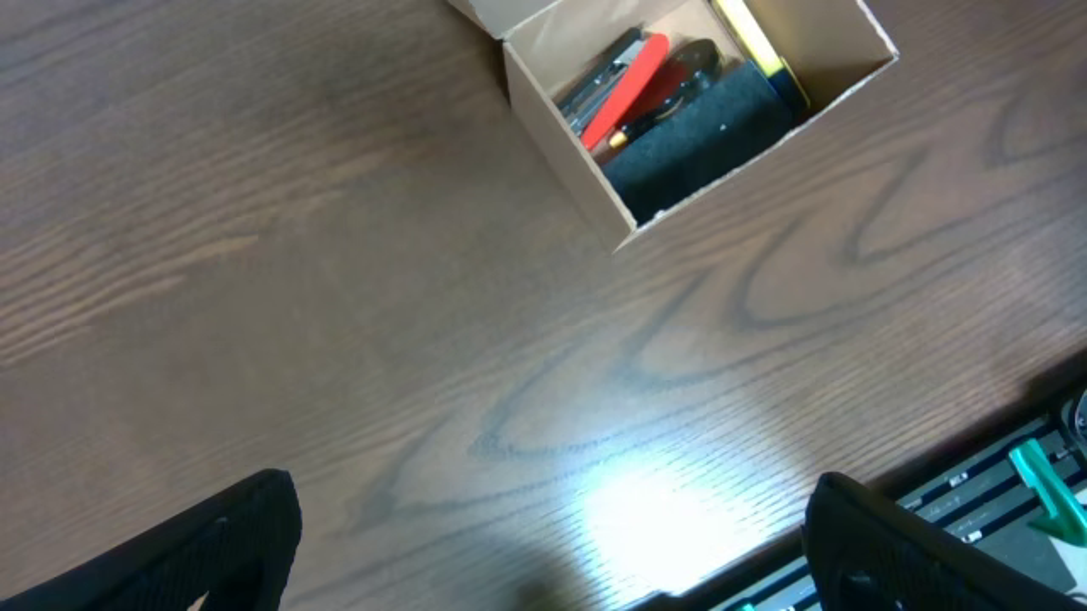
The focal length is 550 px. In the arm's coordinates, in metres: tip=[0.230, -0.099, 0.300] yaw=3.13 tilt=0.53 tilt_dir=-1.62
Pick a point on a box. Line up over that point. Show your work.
Box: at (556, 33)
Where the gripper would land: (534, 383)
Offset right in the image ≈ 0.010 m
Offset up in the image ≈ 0.224 m
Image right, in the arm's axes = (cos(yaw), sin(yaw)) = (cos(3.13), sin(3.13)) = (-1.000, 0.012)
Image up, in the arm's axes = (-sin(yaw), cos(yaw)) = (-0.012, -1.000)
Move = offset right · image right + offset up · image up = 0.010 · (-1.000, 0.012) + 0.224 · (-0.012, -1.000) = (-0.013, -0.224) m
New position = tip + move = (0.230, -0.099) + (-0.013, -0.224) = (0.217, -0.323) m
Length of the move = √((-0.013)² + (-0.224)²) = 0.224 m
Lined up before the move (within 0.02 m)? 0.224 ≥ 0.02, so no
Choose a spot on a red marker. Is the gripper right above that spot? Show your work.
Red marker: at (654, 51)
Where the gripper would land: (534, 383)
Offset right in the image ≈ 0.083 m
Offset up in the image ≈ 0.240 m
Image right, in the arm's axes = (cos(yaw), sin(yaw)) = (cos(3.13), sin(3.13)) = (-1.000, 0.012)
Image up, in the arm's axes = (-sin(yaw), cos(yaw)) = (-0.012, -1.000)
Move = offset right · image right + offset up · image up = 0.083 · (-1.000, 0.012) + 0.240 · (-0.012, -1.000) = (-0.086, -0.239) m
New position = tip + move = (0.230, -0.099) + (-0.086, -0.239) = (0.144, -0.338) m
Length of the move = √((-0.086)² + (-0.239)²) = 0.254 m
Lined up (within 0.02 m)? 0.254 ≥ 0.02, so no
